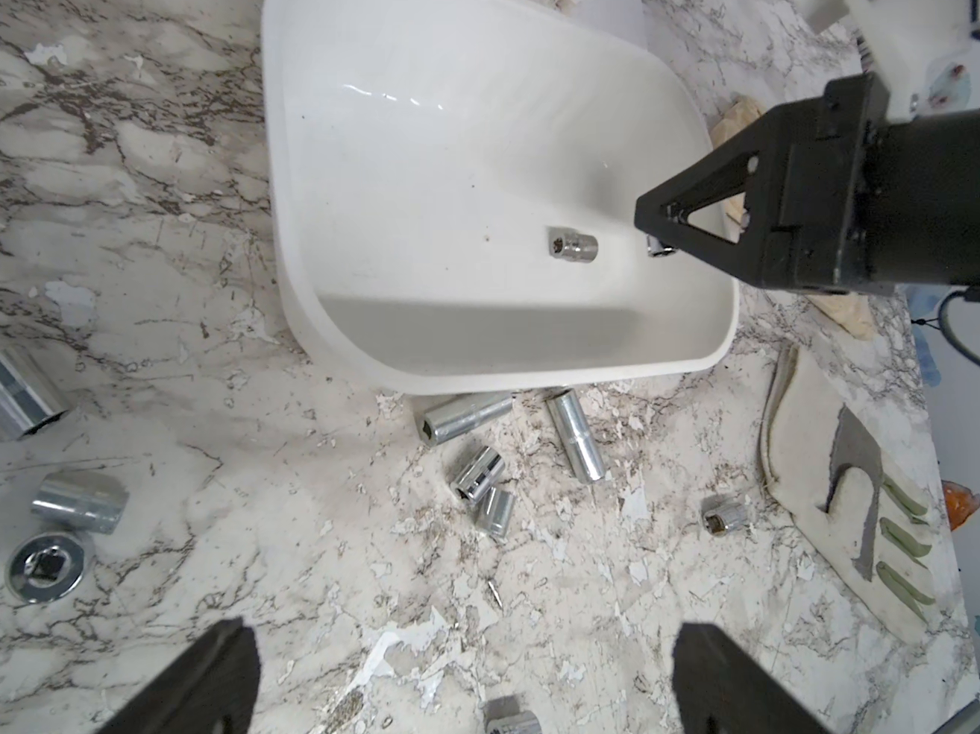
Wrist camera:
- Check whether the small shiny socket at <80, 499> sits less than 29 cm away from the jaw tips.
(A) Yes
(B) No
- (A) Yes
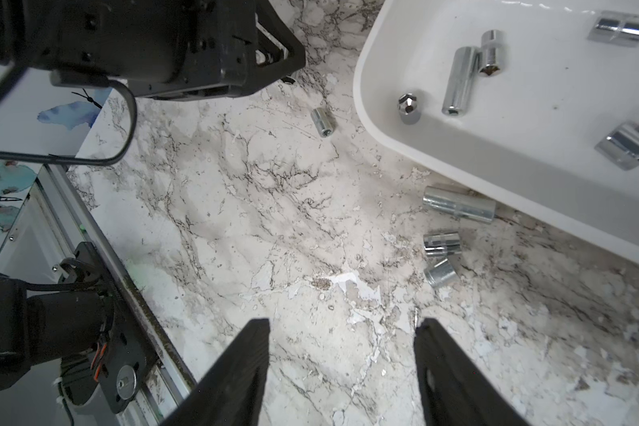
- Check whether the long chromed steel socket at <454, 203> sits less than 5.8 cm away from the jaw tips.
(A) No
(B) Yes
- (A) No
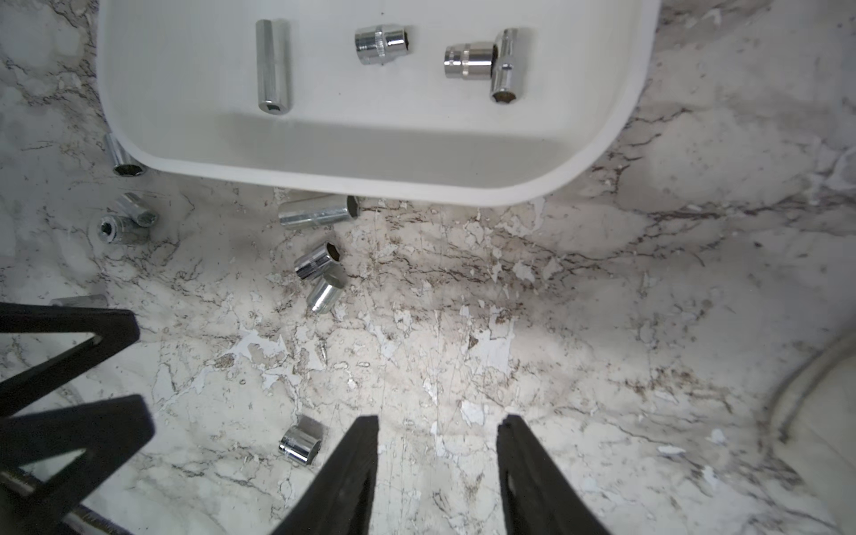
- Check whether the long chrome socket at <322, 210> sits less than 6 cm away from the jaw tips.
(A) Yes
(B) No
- (B) No
